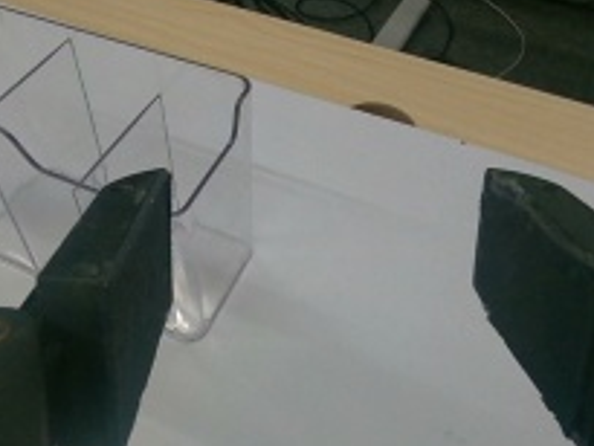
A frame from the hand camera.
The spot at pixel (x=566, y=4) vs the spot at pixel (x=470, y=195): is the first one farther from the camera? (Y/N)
Y.
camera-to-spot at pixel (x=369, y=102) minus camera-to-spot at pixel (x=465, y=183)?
7.4 centimetres.
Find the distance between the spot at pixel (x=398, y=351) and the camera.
27.6 centimetres.
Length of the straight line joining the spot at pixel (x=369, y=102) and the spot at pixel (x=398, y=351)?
19.1 centimetres.
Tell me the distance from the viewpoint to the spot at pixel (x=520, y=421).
26.0 centimetres.
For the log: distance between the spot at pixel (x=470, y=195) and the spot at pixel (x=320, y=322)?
11.2 centimetres.
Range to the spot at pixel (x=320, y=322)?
28.3 centimetres.
